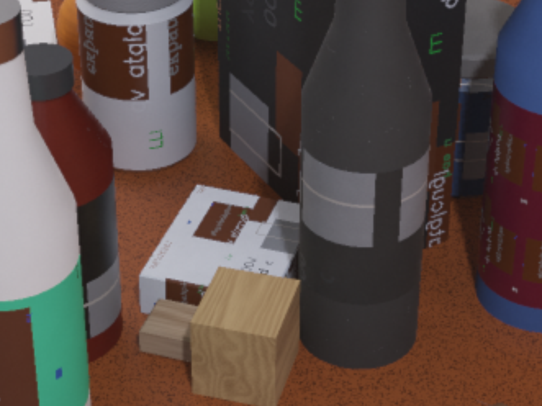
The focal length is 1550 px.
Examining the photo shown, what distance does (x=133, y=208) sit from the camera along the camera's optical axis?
0.871m

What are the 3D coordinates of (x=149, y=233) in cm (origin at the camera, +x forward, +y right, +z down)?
(85.3, -6.7, 1.7)

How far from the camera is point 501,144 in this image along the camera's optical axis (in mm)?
741

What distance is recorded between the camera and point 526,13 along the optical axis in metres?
0.709

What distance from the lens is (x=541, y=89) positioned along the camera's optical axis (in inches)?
27.87

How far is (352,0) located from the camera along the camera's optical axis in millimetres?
665

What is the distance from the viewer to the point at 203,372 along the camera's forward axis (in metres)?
0.738

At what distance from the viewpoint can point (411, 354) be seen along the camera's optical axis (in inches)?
30.37

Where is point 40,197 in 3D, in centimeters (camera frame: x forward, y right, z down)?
(61.0, -9.1, -0.2)

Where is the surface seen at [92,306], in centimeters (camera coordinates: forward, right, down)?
(74.8, -8.6, 5.0)

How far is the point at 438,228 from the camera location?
83.8 centimetres

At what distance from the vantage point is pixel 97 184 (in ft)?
2.342
